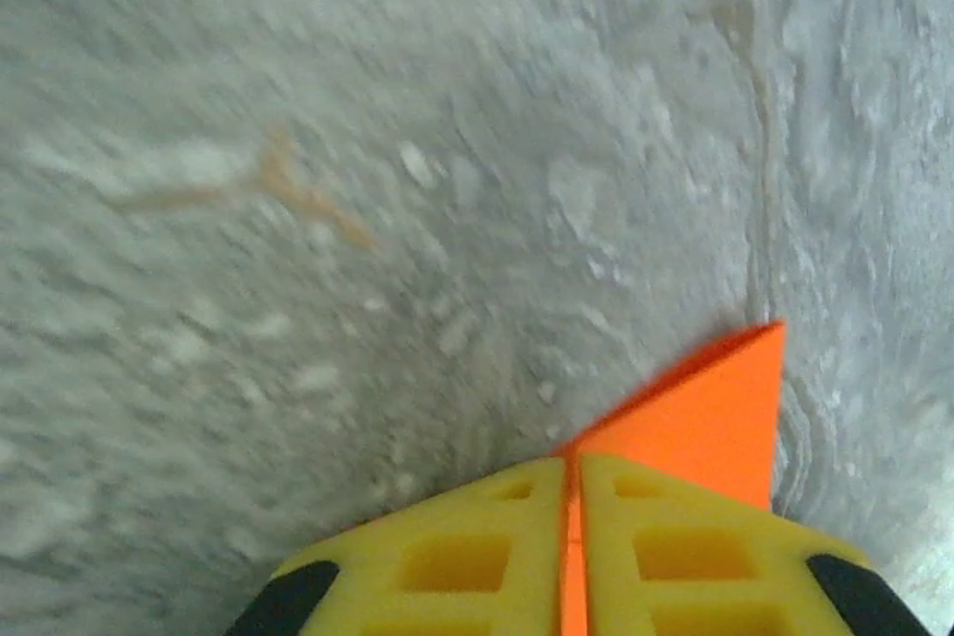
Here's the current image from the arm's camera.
Input: From the wrist camera, does the paper at [711, 419] show up left or right of the gripper? Tell me briefly.
Output: Hmm, right.
Input: How far should the end effector advance along its axis to be level with the paper at [711, 419]? Tell me briefly.
Output: It's 2.0cm.
